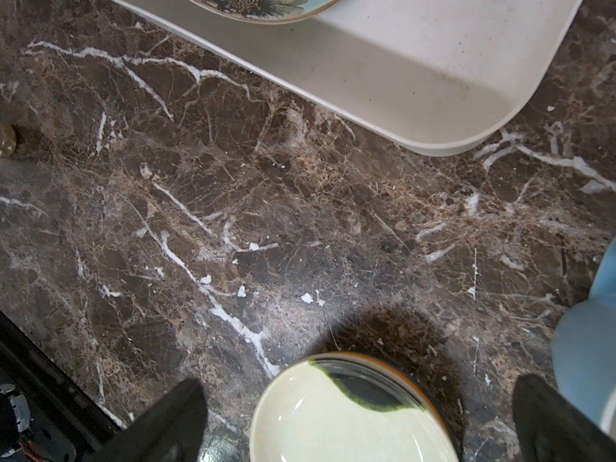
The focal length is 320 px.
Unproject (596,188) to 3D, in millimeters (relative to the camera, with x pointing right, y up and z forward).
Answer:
(186, 25, 177)

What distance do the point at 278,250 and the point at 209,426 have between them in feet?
0.559

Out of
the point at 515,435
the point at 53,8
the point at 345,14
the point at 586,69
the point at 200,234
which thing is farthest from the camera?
the point at 53,8

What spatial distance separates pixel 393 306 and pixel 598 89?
0.640 feet

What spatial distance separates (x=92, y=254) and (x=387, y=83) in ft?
1.120

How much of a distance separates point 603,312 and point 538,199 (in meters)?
0.078

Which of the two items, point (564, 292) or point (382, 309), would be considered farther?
point (382, 309)

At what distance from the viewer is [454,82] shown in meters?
0.208

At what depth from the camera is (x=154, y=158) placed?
335 mm

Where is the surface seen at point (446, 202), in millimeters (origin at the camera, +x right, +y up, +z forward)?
(101, 19, 219)

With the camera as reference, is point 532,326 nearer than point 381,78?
Yes

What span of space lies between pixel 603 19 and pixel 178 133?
345 millimetres

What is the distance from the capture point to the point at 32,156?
0.413 meters

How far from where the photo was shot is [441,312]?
22.5 cm

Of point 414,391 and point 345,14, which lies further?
point 345,14

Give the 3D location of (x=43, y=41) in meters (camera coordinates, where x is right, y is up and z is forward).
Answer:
(-0.289, 0.200, 0.399)

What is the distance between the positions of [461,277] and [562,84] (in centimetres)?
13.9

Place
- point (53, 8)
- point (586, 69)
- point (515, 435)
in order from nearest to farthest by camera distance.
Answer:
point (586, 69) → point (515, 435) → point (53, 8)

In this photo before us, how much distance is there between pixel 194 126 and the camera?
1.028ft

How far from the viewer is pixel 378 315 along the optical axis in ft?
0.808

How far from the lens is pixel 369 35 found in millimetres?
233

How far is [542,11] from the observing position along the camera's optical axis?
18.1cm

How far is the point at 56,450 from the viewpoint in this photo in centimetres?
40.2
